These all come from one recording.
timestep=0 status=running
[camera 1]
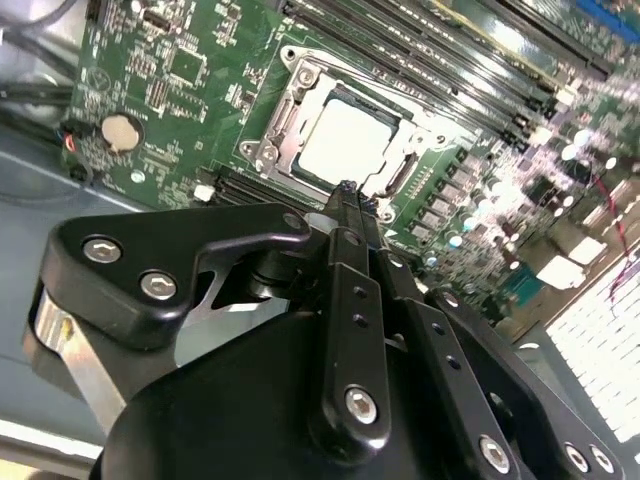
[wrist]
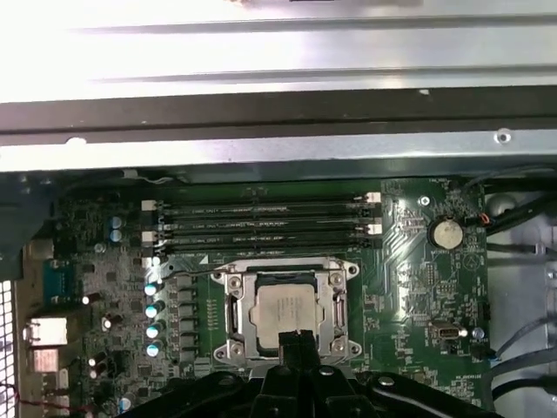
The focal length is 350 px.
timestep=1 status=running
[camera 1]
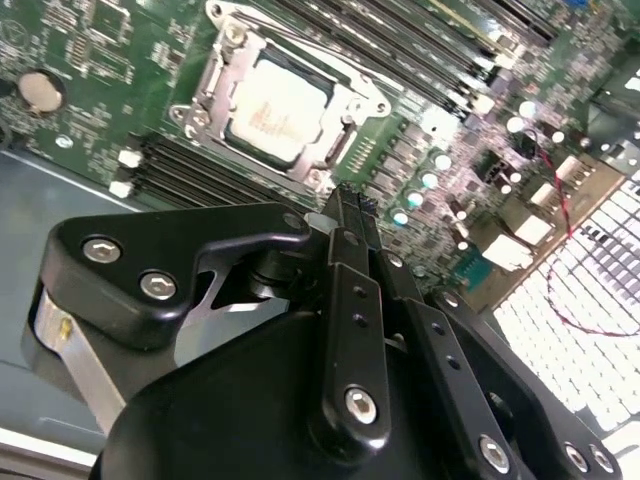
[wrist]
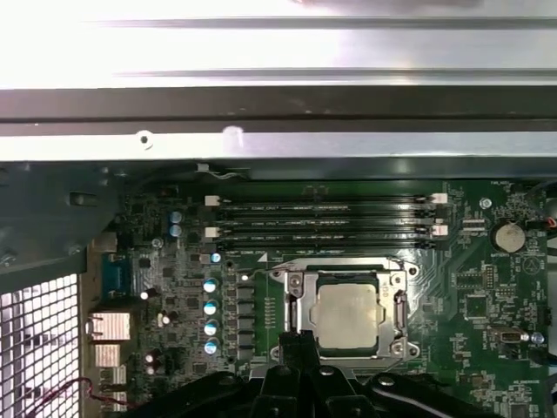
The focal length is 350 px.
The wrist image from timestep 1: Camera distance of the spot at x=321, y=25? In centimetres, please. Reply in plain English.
Around 26.2 cm.

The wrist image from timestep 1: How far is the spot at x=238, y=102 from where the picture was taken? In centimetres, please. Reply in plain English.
8.8 cm from the camera.

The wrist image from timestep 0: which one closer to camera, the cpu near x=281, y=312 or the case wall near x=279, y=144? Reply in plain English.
The case wall is closest.

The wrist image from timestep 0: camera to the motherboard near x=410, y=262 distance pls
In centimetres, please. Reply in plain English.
The depth is 24.2 cm.

